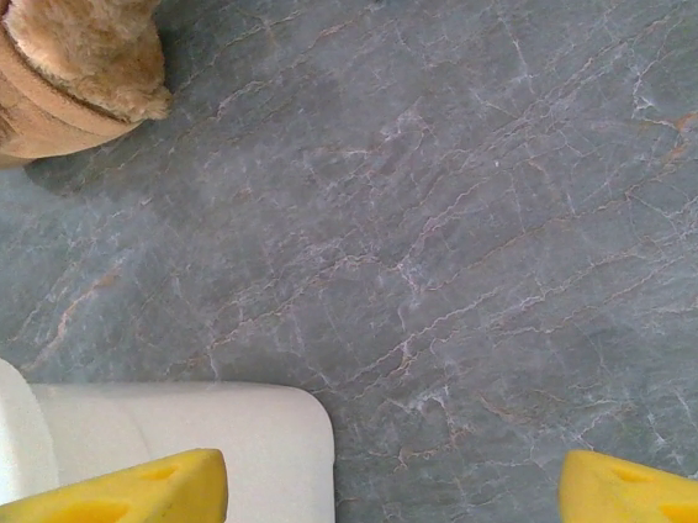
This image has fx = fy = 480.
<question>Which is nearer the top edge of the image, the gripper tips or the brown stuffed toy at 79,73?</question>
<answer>The brown stuffed toy at 79,73</answer>
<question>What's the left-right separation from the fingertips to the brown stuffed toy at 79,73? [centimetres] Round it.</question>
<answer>19 centimeters to the left</answer>
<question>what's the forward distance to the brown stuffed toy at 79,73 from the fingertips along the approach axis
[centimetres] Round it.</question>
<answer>Around 25 centimeters</answer>
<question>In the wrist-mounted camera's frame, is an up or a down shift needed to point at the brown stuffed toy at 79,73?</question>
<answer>Up</answer>
